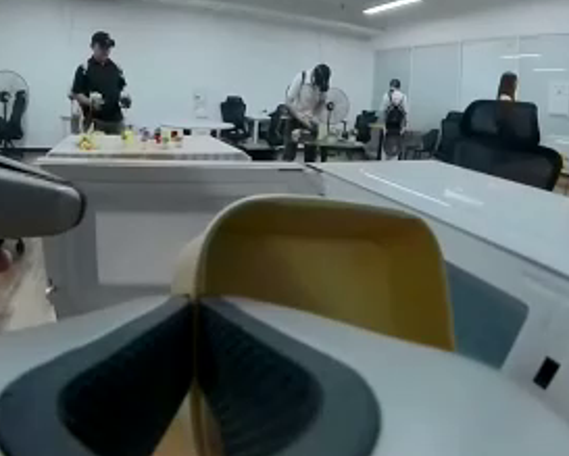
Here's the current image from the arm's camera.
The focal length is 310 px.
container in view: Yes
